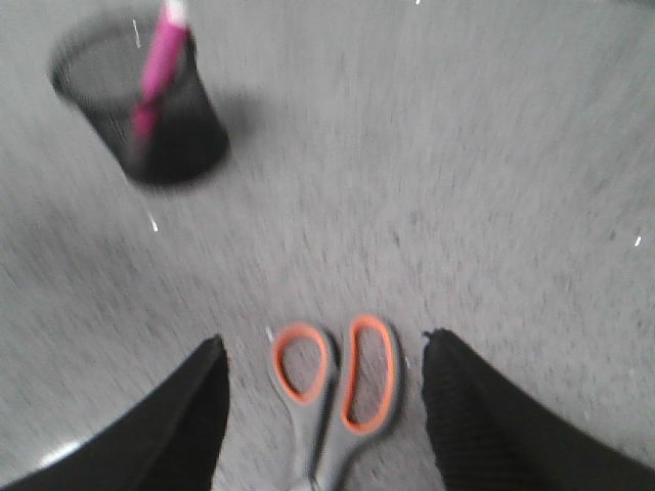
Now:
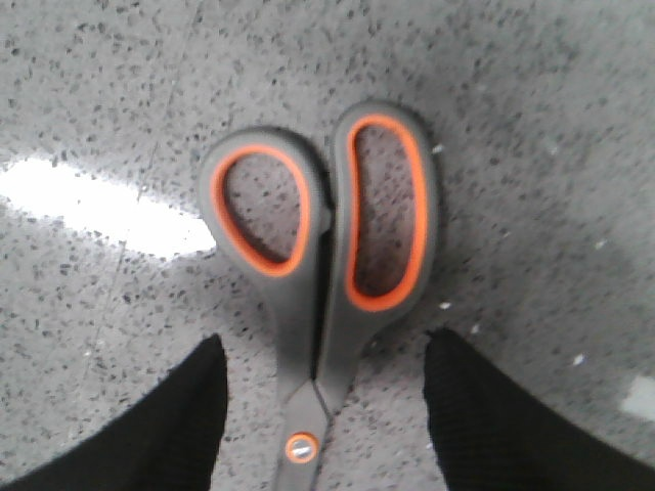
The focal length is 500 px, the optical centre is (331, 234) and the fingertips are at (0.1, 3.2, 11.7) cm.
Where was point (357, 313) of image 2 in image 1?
[347, 433]
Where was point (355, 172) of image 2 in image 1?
[355, 350]
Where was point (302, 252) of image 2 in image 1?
[317, 387]
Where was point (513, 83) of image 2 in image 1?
[446, 313]
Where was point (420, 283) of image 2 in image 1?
[388, 417]
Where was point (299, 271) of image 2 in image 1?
[314, 401]
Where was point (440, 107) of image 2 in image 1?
[405, 321]
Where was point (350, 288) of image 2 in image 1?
[344, 416]
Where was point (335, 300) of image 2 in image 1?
[333, 423]
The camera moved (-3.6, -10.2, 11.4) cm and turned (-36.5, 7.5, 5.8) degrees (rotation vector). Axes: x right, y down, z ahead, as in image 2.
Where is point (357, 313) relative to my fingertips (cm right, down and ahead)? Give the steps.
Same point in image 1: (347, 433)
Lens distortion: small
Without the rotation = (347, 433) rotated by (36.5, -7.5, -5.8) degrees = (283, 103)
Parallax in y = 103 − 313 = -210 px
Pixels from centre = 103 − 234 = -131 px
Depth = (focal length × move down − pixels from centre × move ahead) ÷ parallax = (500 × (-10.2) − (-131) × 11.4) ÷ (-210) = (-5100 − (-1493.4)) ÷ (-210) = -3606.6 ÷ (-210) = 17.2 cm
Right of the camera = (x − centre x) × depth ÷ focal length = (357 − 331) × 17.2 ÷ 500 = 0.9 cm
Down from the camera = (y − centre y) × depth ÷ focal length = (313 − 234) × 17.2 ÷ 500 = 2.7 cm
From the fingertips = (right, down, depth) − fingertips = (0.9, 2.7, 17.2) − (0.1, 3.2, 11.7) = (0.8, -0.5, 5.5) cm
Between the fingers? no
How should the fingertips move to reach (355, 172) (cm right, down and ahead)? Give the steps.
Same point in image 1: (355, 350)
Lens distortion: small
Without the rotation = (355, 350) rotated by (36.5, -7.5, -5.8) degrees = (282, 18)
Parallax in y = 18 − 172 = -154 px
Pixels from centre = 18 − 234 = -216 px
Depth = (focal length × move down − pixels from centre × move ahead) ÷ parallax = (500 × (-10.2) − (-216) × 11.4) ÷ (-154) = (-5100 − (-2462.4)) ÷ (-154) = -2637.6 ÷ (-154) = 17.1 cm
Right of the camera = (x − centre x) × depth ÷ focal length = (355 − 331) × 17.1 ÷ 500 = 0.8 cm
Down from the camera = (y − centre y) × depth ÷ focal length = (172 − 234) × 17.1 ÷ 500 = -2.1 cm
From the fingertips = (right, down, depth) − fingertips = (0.8, -2.1, 17.1) − (0.1, 3.2, 11.7) = (0.7, -5.3, 5.4) cm
Between the fingers? no
